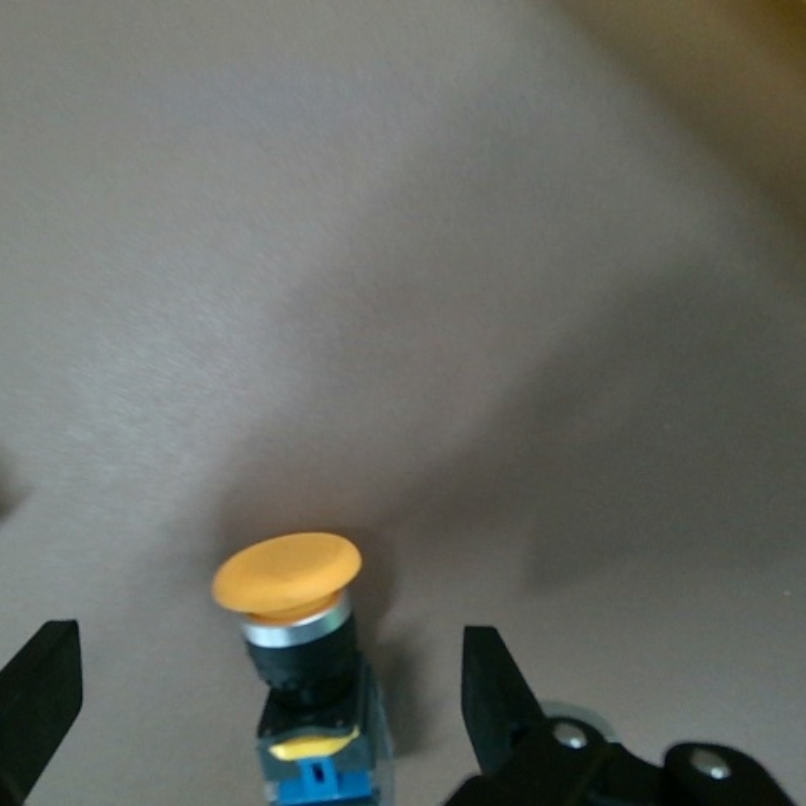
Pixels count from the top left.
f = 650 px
<question>how far to the yellow-capped button at (x=287, y=580) from gripper tips in each direction
Answer in a sentence.</question>
<answer>Travel 0.002 meters right, 0.016 meters up and 0.001 meters forward.</answer>
